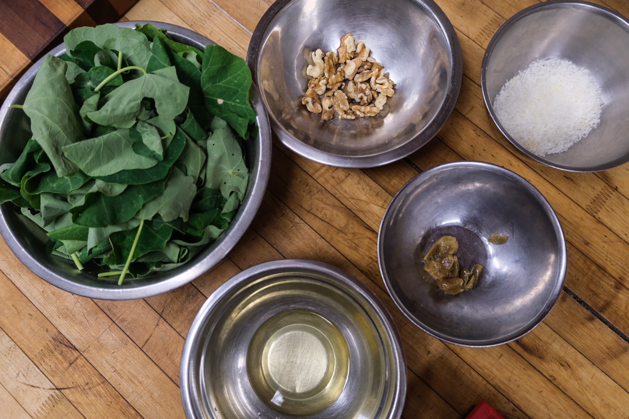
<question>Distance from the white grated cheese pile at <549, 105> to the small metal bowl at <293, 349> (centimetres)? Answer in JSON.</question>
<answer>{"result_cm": 33.3}</answer>
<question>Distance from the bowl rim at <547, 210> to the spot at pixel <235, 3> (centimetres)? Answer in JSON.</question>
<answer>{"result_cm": 36.2}</answer>
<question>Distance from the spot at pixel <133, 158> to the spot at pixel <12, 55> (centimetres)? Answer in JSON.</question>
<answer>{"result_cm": 19.8}</answer>
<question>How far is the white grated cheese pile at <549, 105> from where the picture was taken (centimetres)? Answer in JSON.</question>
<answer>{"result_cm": 54.7}</answer>
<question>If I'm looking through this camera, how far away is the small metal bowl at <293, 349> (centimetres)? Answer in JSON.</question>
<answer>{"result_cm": 53.5}</answer>
